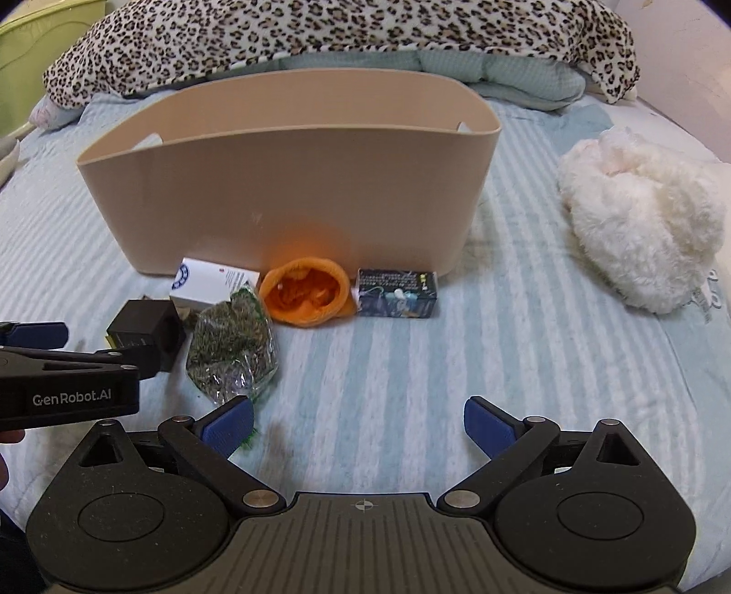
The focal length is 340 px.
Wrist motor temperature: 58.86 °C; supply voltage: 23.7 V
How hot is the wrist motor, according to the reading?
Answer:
The wrist motor is at 58.86 °C.
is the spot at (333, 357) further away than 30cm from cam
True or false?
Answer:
false
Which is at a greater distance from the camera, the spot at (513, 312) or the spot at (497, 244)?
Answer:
It would be the spot at (497, 244).
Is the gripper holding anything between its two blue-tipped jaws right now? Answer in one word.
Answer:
Nothing
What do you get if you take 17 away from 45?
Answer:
It's 28
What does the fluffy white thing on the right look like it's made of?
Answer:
Soft plush or faux fur
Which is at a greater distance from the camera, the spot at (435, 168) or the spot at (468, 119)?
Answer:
The spot at (468, 119) is further away.
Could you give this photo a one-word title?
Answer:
Bedspread
